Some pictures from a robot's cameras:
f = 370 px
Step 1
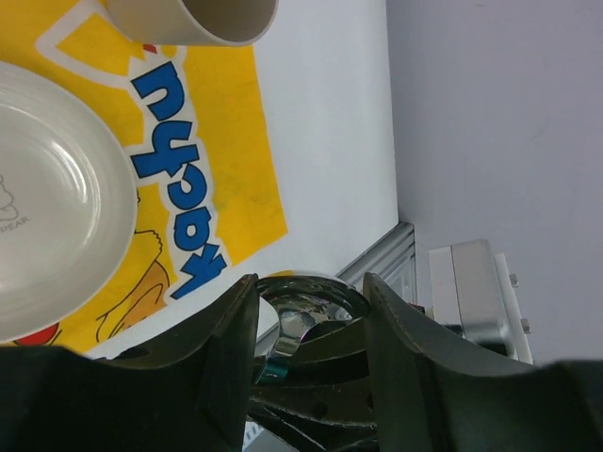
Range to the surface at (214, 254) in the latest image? About 42.4 centimetres
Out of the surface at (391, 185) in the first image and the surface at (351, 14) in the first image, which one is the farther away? The surface at (391, 185) in the first image
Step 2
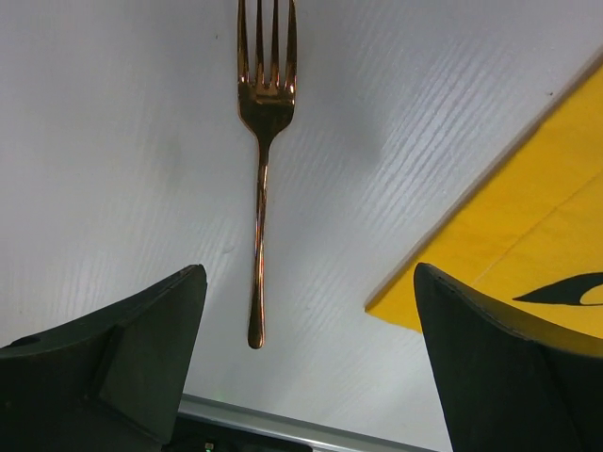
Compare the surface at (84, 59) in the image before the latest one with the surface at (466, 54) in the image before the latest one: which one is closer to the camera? The surface at (84, 59) in the image before the latest one
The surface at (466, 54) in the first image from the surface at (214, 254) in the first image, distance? About 47.0 centimetres
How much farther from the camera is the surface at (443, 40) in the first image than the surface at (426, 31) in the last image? 42.3 centimetres
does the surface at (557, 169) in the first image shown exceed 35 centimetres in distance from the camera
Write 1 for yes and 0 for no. 1
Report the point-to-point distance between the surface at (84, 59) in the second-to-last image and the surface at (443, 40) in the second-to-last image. About 49.7 centimetres
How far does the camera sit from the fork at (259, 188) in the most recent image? About 17.9 centimetres
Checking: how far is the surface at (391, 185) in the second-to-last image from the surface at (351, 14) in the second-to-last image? About 29.3 centimetres
